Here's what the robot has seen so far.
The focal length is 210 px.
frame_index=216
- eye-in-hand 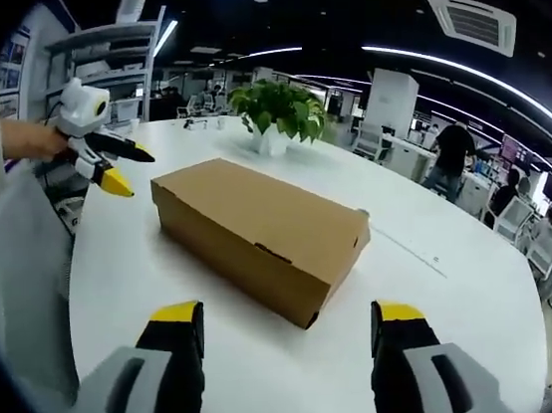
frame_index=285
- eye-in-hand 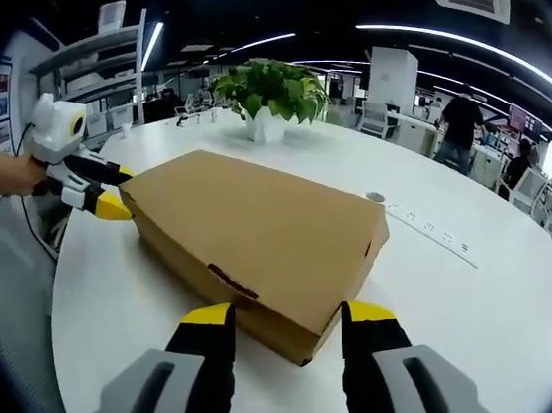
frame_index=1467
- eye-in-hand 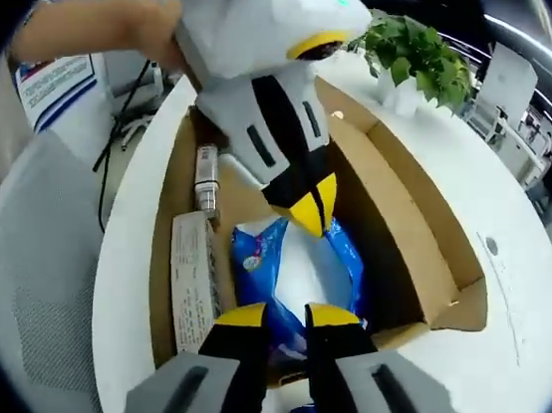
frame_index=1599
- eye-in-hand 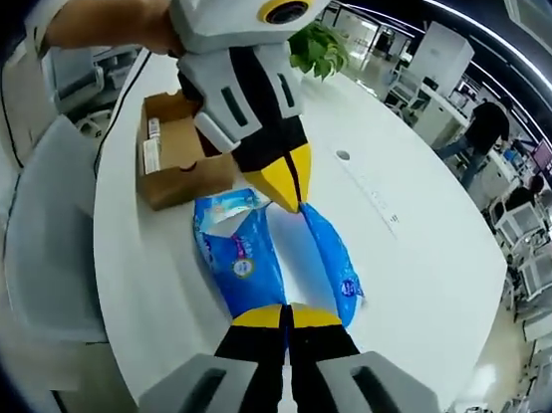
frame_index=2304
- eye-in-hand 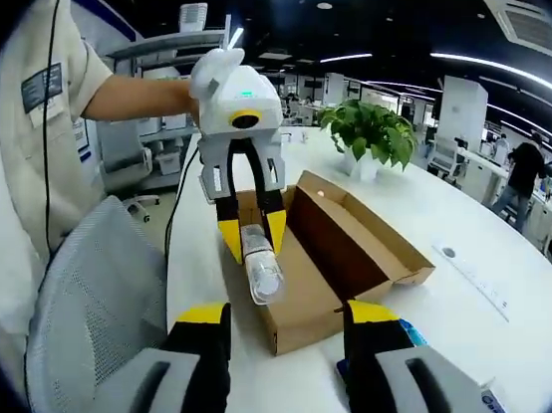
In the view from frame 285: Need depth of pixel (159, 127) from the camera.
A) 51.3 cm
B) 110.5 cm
B) 110.5 cm
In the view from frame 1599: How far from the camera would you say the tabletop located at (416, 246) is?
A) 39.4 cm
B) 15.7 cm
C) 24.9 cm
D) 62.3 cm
A) 39.4 cm
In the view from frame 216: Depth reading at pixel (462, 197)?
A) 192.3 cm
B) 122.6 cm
A) 192.3 cm
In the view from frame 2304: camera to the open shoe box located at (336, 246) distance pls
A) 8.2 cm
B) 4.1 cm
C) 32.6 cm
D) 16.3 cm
C) 32.6 cm
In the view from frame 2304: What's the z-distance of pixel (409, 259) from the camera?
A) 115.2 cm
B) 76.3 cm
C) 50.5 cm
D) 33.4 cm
D) 33.4 cm
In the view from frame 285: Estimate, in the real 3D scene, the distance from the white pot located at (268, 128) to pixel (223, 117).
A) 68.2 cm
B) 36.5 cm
A) 68.2 cm
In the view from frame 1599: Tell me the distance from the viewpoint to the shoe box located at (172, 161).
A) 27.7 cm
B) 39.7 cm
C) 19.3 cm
B) 39.7 cm
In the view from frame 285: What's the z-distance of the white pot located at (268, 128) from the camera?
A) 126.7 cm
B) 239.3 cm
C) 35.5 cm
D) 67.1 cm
D) 67.1 cm
